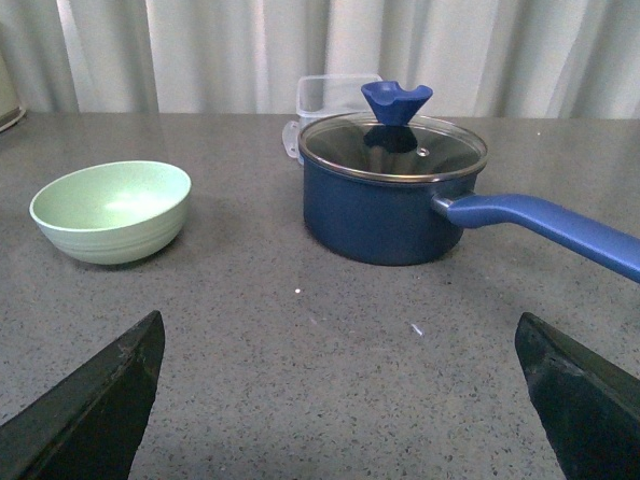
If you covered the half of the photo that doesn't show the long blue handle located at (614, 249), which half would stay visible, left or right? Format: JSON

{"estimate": "right"}

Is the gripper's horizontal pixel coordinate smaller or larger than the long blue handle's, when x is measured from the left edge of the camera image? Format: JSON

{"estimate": "smaller"}

